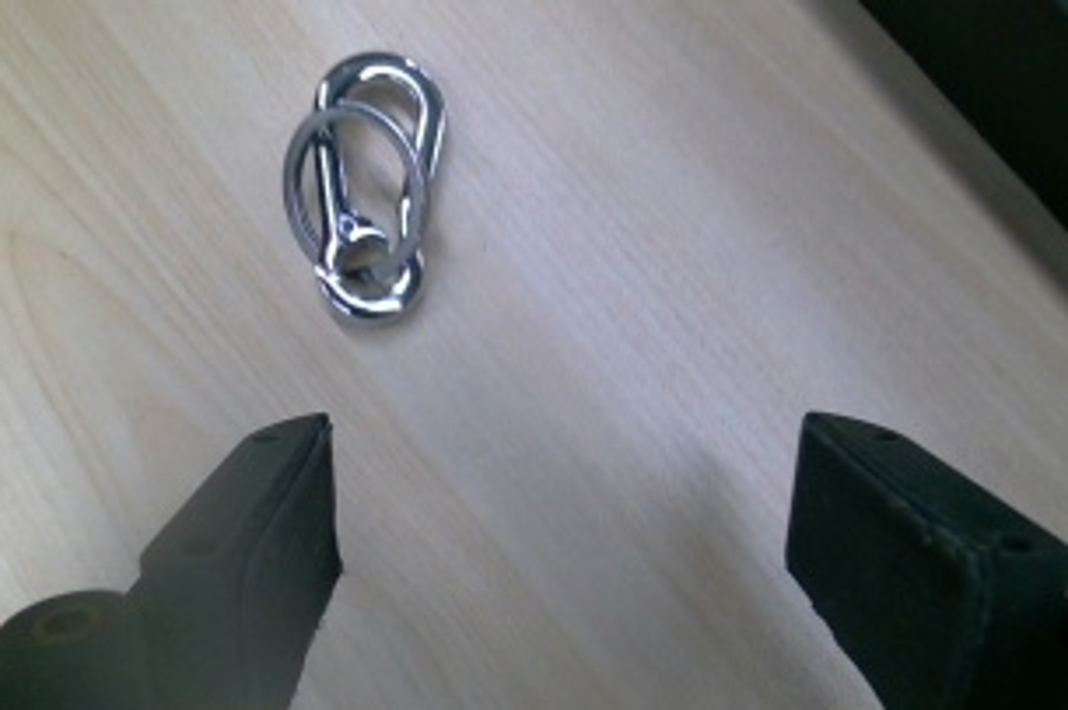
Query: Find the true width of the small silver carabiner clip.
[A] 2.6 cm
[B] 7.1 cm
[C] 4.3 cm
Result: A
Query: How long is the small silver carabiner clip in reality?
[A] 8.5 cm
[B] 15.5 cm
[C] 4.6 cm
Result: C
